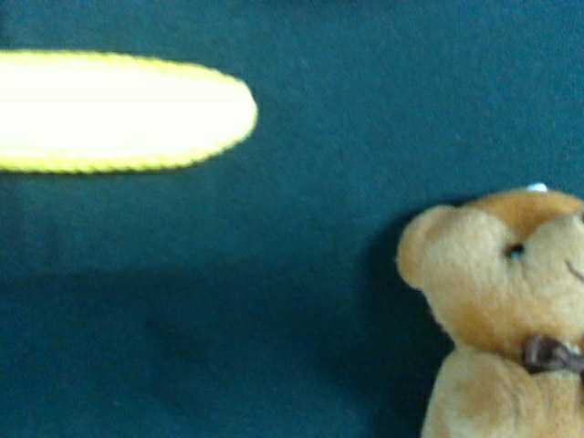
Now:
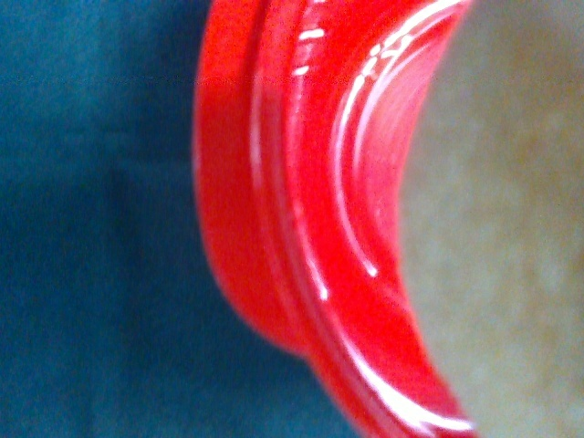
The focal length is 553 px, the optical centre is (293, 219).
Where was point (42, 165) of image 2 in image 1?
out of view
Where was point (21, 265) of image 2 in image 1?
out of view
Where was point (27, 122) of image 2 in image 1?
out of view
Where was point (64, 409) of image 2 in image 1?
out of view
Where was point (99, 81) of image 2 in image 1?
out of view
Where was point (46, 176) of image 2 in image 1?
out of view
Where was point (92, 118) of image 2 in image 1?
out of view
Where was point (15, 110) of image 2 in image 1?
out of view
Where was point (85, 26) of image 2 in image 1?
out of view
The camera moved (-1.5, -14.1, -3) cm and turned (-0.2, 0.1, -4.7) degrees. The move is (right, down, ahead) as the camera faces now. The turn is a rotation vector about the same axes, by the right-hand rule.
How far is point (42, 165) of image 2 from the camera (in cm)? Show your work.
Same point in image 1: out of view, so can't triangulate
Depth by eye ≈ 21.1 cm
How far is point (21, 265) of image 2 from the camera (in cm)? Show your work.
Same point in image 1: out of view, so can't triangulate
Depth by eye ≈ 21.1 cm
